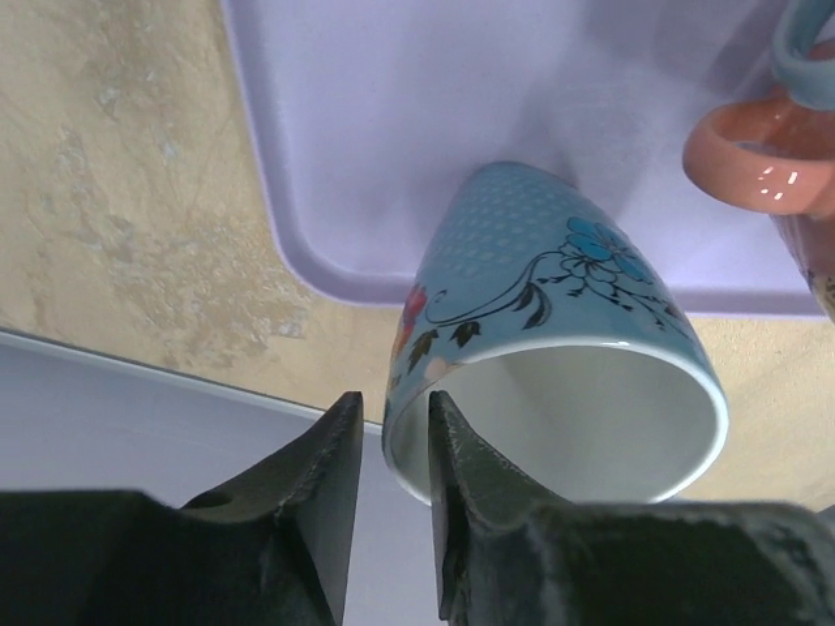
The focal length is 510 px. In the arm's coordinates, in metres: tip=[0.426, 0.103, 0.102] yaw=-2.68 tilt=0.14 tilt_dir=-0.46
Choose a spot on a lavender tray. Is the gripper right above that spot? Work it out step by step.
Lavender tray: at (379, 101)
Spot straight below the gripper: (396, 402)
Offset right in the image ≈ -0.014 m
Offset up in the image ≈ 0.058 m
Image right, in the arm's axes = (cos(yaw), sin(yaw)) = (cos(-2.68), sin(-2.68)) = (-0.895, -0.445)
Image up, in the arm's axes = (-sin(yaw), cos(yaw)) = (0.445, -0.895)
Move = offset right × image right + offset up × image up = -0.014 × (-0.895, -0.445) + 0.058 × (0.445, -0.895) = (0.038, -0.046) m
Target = tip + move = (0.426, 0.103) + (0.038, -0.046) = (0.464, 0.057) m
Distance to move = √(0.038² + (-0.046)²) = 0.060 m
Lined up (within 0.02 m)? 0.060 ≥ 0.02, so no
